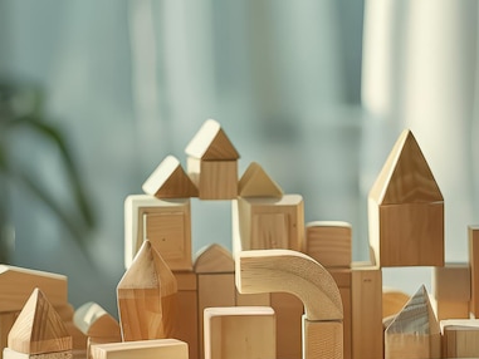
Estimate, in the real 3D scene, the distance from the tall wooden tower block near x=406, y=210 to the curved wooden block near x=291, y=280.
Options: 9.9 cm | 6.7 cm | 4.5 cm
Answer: 9.9 cm
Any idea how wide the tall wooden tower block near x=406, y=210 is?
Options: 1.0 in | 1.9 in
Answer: 1.9 in
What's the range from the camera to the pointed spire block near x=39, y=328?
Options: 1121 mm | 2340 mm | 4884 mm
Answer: 1121 mm
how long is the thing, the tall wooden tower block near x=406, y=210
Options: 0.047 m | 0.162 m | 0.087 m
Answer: 0.087 m
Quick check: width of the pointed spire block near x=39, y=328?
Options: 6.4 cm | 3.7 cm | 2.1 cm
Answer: 3.7 cm
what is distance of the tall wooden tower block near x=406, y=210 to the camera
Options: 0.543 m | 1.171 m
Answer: 1.171 m
